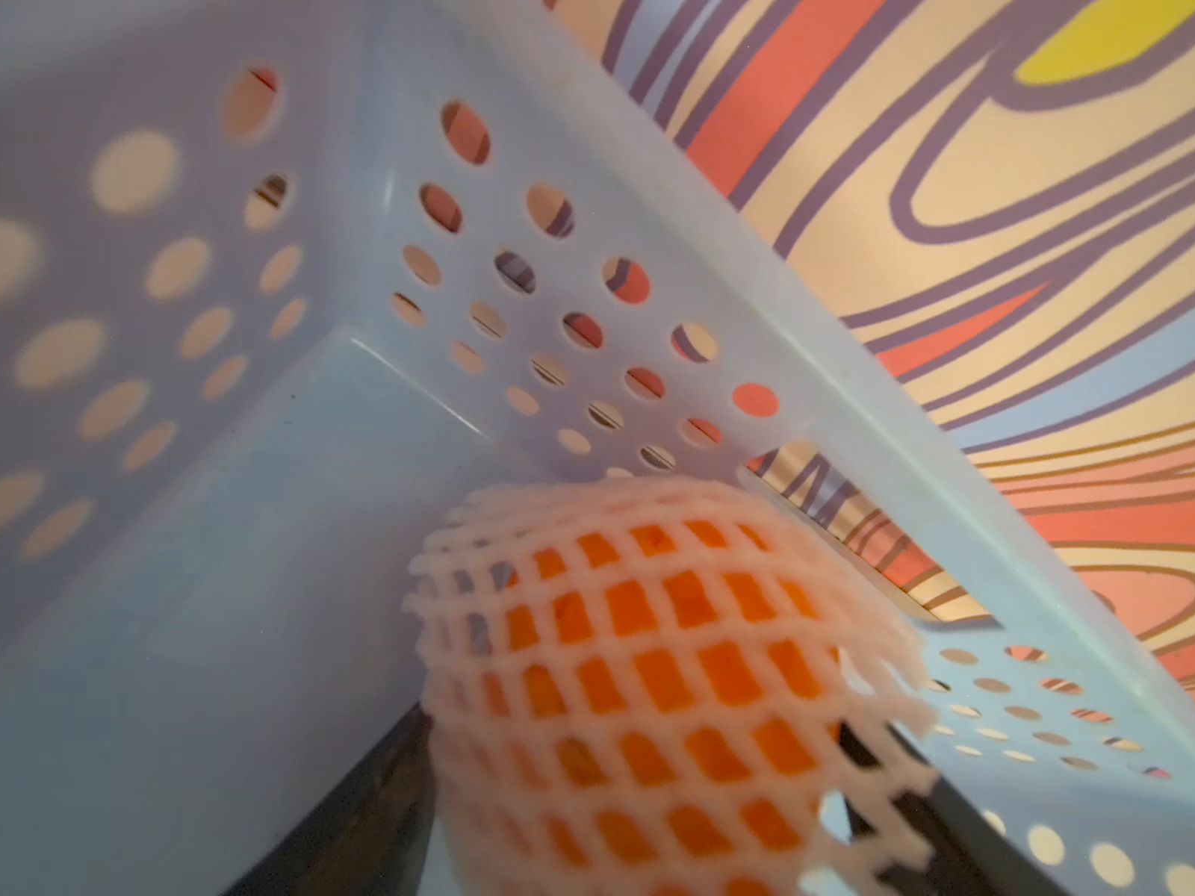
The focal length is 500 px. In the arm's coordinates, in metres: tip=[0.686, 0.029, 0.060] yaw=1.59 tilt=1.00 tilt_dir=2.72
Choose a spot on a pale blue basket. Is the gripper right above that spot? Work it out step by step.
Pale blue basket: at (696, 310)
Where the gripper would land: (640, 723)
Error right in the image: about -0.015 m (as if seen from straight overhead; perspective puts the point's pixel right of the landing spot)
Error up in the image: about 0.058 m
Image right, in the arm's axes = (cos(yaw), sin(yaw)) = (cos(1.59), sin(1.59)) = (-0.019, 1.000)
Image up, in the arm's axes = (-sin(yaw), cos(yaw)) = (-1.000, -0.019)
Move = error right * image right + error up * image up = -0.015 * (-0.019, 1.000) + 0.058 * (-1.000, -0.019) = (-0.058, -0.016) m
Goal = tip + move = (0.686, 0.029) + (-0.058, -0.016) = (0.628, 0.013) m
Distance to move = sqrt((-0.058)^2 + (-0.016)^2) = 0.060 m
Lined up (within 0.02 m)? 0.060 >= 0.02, so no
